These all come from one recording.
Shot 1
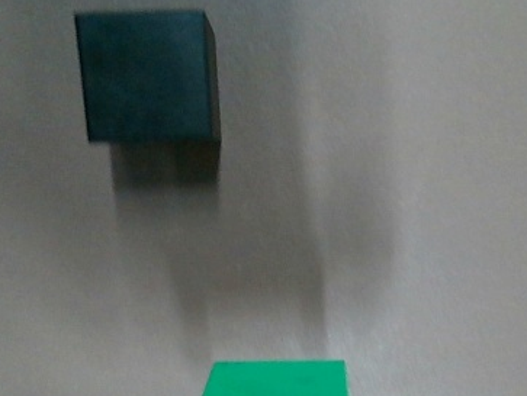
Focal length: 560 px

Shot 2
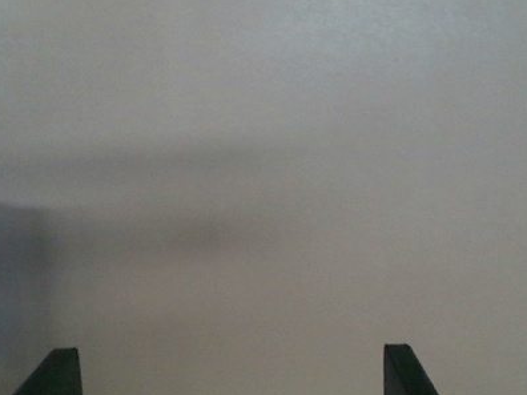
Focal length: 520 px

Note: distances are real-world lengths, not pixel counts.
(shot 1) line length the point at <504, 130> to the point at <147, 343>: 14.9 cm
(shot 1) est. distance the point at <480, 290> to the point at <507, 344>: 2.5 cm
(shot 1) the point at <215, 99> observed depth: 17.5 cm
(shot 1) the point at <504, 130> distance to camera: 19.5 cm
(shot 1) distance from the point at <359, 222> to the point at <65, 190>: 10.1 cm
